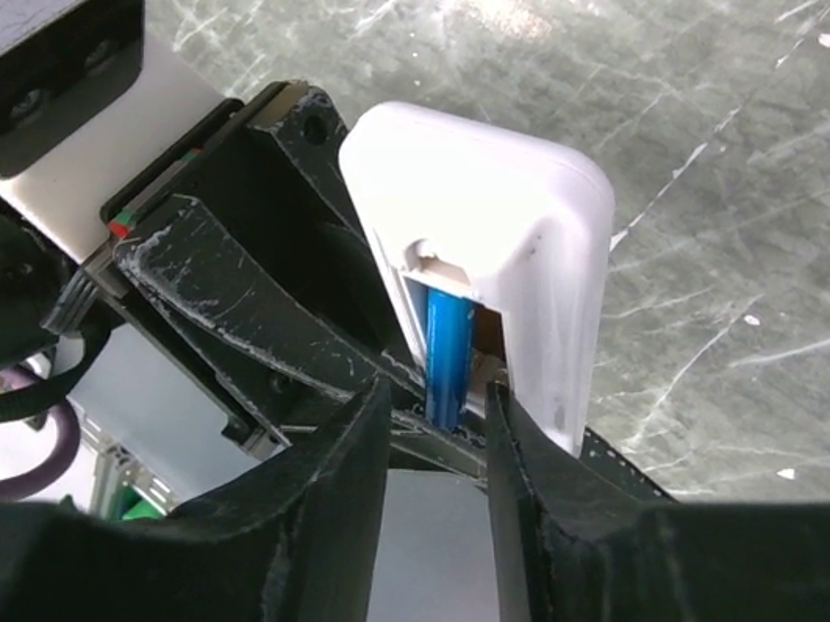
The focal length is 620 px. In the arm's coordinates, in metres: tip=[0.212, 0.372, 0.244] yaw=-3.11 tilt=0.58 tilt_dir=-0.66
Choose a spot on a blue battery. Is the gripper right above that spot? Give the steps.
Blue battery: pixel (450, 313)
Going straight down, the gripper lands at: (645, 161)
Gap right in the picture ≈ 0.008 m, after correcting for the viewing angle (in raw pixels, the point is left of the landing spot)
Gap up in the picture ≈ 0.028 m, after correcting for the viewing angle (in raw pixels, the point is below the landing spot)
Picture right, in the arm's axes = (cos(yaw), sin(yaw)) = (cos(-3.11), sin(-3.11)) = (-1.000, -0.032)
Picture up, in the arm's axes = (-sin(yaw), cos(yaw)) = (0.032, -1.000)
Move = gap right × picture right + gap up × picture up = 0.008 × (-1.000, -0.032) + 0.028 × (0.032, -1.000) = (-0.007, -0.028) m
New position = tip + move = (0.212, 0.372) + (-0.007, -0.028) = (0.205, 0.344) m
Length of the move = √((-0.007)² + (-0.028)²) = 0.029 m
Lined up (within 0.02 m)? 0.029 ≥ 0.02, so no
